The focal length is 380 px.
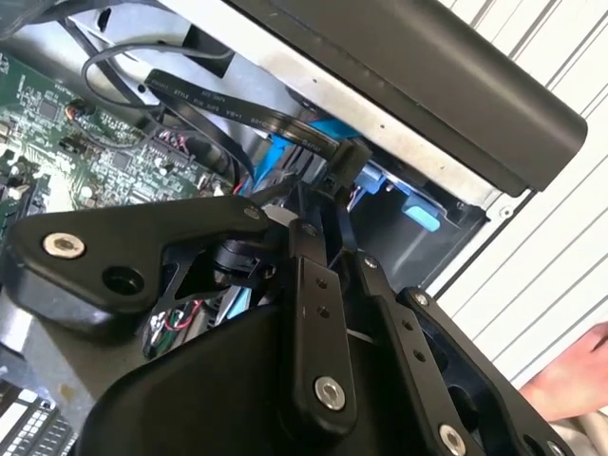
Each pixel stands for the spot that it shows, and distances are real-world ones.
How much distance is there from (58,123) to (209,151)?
112 mm

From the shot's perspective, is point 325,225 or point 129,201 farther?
point 129,201

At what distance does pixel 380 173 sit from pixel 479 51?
0.055m

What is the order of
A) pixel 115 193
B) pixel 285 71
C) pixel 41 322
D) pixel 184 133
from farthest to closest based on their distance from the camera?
pixel 115 193
pixel 184 133
pixel 285 71
pixel 41 322

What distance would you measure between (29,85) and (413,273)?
11.48 inches

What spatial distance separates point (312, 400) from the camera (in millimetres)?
63

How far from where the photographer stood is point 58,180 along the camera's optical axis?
0.970 feet

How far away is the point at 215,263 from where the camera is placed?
106mm

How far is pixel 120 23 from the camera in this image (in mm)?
181

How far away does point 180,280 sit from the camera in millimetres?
96

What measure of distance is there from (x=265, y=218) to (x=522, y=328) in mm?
369

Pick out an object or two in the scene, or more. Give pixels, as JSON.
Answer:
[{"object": "flat black wire", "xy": [219, 104]}]

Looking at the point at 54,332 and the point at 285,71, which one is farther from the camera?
the point at 285,71

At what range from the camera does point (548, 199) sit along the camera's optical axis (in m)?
0.321

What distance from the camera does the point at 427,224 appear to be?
0.157 meters

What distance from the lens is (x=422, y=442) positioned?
6.4 cm

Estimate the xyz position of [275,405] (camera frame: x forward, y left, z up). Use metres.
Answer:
(0.068, 0.005, -0.032)

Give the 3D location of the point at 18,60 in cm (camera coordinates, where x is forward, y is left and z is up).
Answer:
(26.4, 20.1, 11.8)
